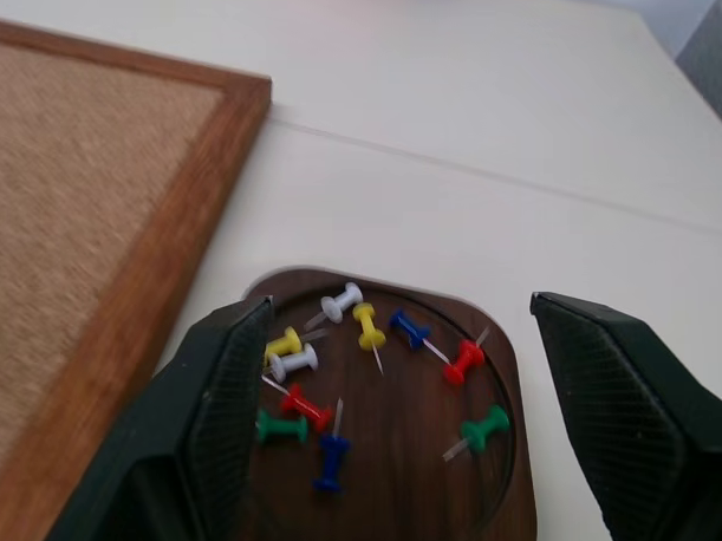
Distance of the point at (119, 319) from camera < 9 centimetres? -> No
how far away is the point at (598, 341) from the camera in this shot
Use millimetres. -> It's roughly 76 millimetres from the lens.
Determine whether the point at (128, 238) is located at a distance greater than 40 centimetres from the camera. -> No
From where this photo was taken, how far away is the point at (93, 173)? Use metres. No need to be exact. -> 0.18 metres or so.
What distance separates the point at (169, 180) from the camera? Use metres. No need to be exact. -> Estimated at 0.18 metres.
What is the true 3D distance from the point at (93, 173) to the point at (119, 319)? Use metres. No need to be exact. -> About 0.08 metres, straight-line.
